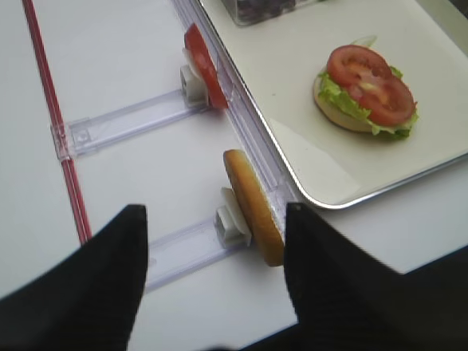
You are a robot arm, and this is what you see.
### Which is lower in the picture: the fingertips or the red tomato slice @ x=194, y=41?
The fingertips.

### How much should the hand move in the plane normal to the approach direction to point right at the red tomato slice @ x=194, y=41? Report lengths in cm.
Left 1.6 centimeters and up 2.4 centimeters.

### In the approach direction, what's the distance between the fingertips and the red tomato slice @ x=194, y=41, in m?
0.260 meters.

